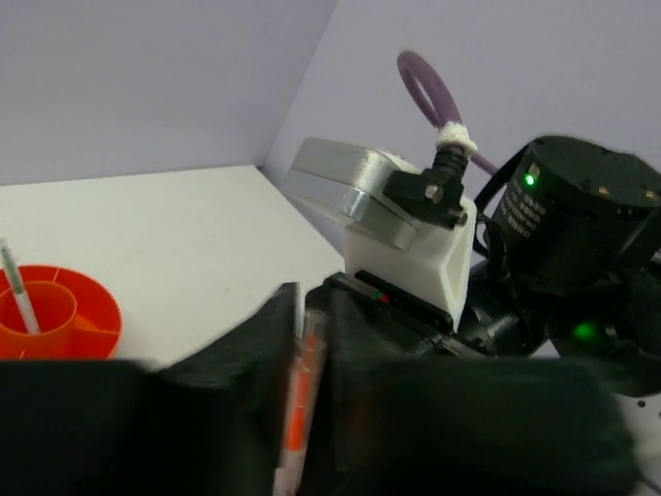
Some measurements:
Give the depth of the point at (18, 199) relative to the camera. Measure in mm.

approximately 567 millimeters

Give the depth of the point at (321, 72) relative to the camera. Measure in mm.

approximately 850 millimeters

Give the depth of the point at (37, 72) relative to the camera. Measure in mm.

approximately 524 millimeters

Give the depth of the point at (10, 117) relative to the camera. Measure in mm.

approximately 539 millimeters

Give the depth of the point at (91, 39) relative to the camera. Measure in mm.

approximately 539 millimeters

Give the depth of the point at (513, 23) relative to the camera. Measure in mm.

approximately 620 millimeters

